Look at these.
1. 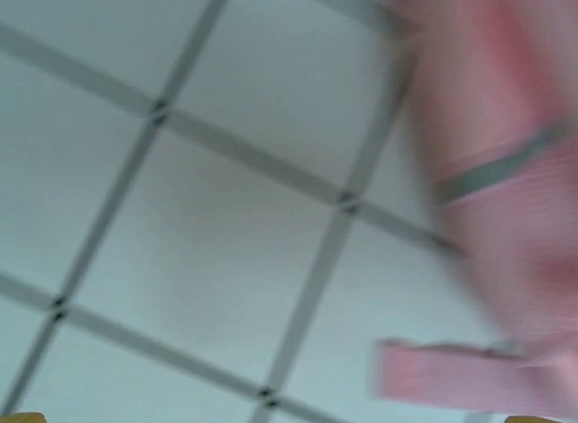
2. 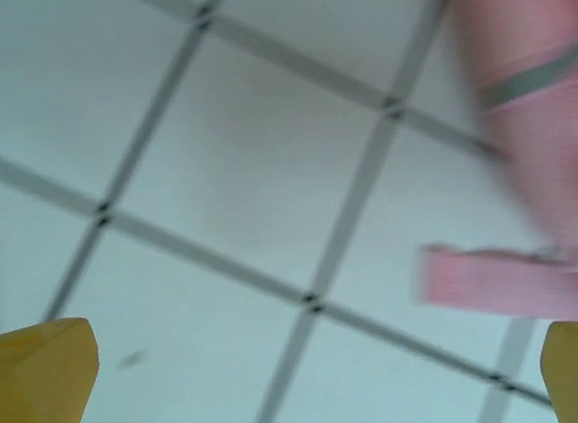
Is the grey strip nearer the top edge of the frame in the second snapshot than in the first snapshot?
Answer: yes
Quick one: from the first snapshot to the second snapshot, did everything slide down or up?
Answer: up
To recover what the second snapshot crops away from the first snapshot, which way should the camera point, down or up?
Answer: up
